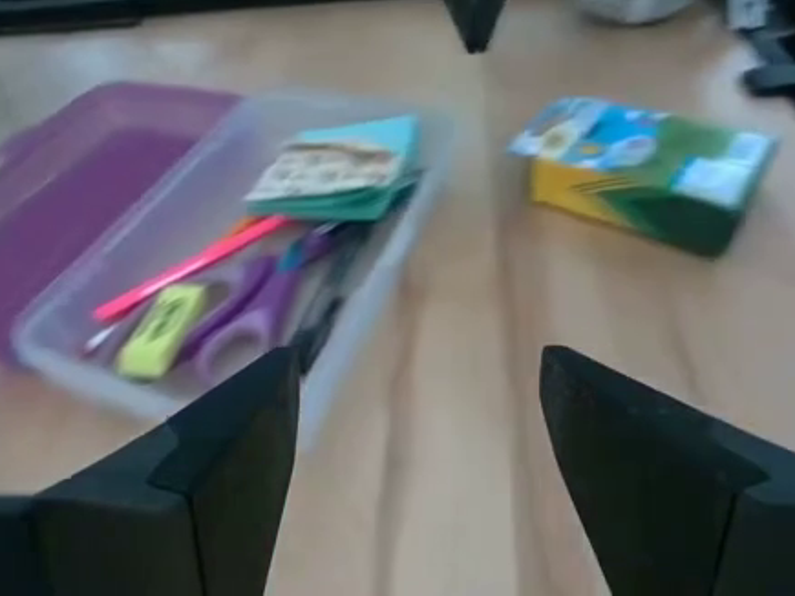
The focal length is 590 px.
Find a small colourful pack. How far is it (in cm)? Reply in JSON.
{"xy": [653, 172], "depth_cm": 27.7}
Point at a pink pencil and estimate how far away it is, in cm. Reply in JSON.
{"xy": [260, 229], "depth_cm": 30.8}
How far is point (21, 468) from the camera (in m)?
0.237
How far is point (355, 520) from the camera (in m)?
0.207
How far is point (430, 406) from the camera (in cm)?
23.5
